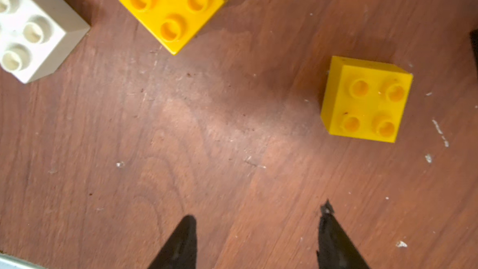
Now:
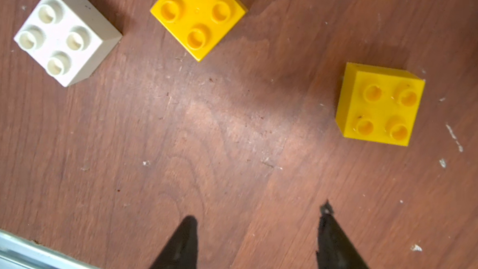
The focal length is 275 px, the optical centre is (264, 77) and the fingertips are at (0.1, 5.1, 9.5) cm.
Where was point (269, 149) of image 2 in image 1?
[252, 147]
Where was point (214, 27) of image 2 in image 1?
[190, 17]
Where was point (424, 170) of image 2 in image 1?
[410, 166]
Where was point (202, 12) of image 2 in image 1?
[176, 1]
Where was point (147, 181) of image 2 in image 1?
[122, 184]
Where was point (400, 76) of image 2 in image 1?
[387, 70]
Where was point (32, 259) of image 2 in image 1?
out of view
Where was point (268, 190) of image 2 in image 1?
[251, 190]
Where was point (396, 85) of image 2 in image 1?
[383, 80]
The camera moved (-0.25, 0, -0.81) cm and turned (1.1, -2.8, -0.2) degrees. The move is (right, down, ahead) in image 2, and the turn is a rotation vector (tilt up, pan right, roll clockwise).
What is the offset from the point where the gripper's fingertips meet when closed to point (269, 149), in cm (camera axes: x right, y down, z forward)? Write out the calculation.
In image 1: (252, 147)
Lens distortion: small
With the camera's turn undone = (252, 147) rotated by (-1.1, 2.8, 0.2) degrees = (265, 153)
Shift in x = 265 - 269 = -4 px, too small to triangulate
Depth ≈ 15.7 cm
Right of the camera ≈ 0.3 cm
Down from the camera ≈ 3.8 cm
From the fingertips = (right, down, depth) - fingertips = (0.3, 3.8, 15.7) - (0.1, 5.1, 9.5) = (0.2, -1.3, 6.2) cm
Between the fingers? no
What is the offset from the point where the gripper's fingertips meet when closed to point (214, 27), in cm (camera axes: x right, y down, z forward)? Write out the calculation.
In image 1: (190, 17)
Lens distortion: small
With the camera's turn undone = (190, 17) rotated by (-1.1, 2.8, 0.2) degrees = (205, 23)
Shift in x = 205 - 214 = -9 px, too small to triangulate
Depth ≈ 12.3 cm
Right of the camera = (x - centre x) × depth / focal length = (214 - 264) × 12.3 / 275 = -2.2 cm
Down from the camera = (y - centre y) × depth / focal length = (27 - 77) × 12.3 / 275 = -2.2 cm
From the fingertips = (right, down, depth) - fingertips = (-2.2, -2.2, 12.3) - (0.1, 5.1, 9.5) = (-2.3, -7.3, 2.8) cm
Between the fingers? no
